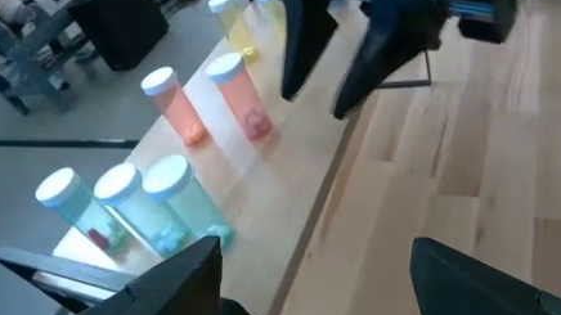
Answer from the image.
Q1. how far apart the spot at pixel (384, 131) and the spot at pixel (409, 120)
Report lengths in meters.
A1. 0.033 m.

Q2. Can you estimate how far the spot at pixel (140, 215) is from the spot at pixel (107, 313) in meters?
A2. 0.184 m.

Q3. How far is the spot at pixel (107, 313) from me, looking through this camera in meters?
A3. 0.064 m.

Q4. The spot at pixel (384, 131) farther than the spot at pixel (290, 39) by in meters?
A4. 0.208 m.

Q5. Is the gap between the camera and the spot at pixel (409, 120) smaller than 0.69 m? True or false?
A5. True.

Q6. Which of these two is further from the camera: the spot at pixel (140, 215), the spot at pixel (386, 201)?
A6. The spot at pixel (386, 201).

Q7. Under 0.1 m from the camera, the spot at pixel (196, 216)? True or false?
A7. False.

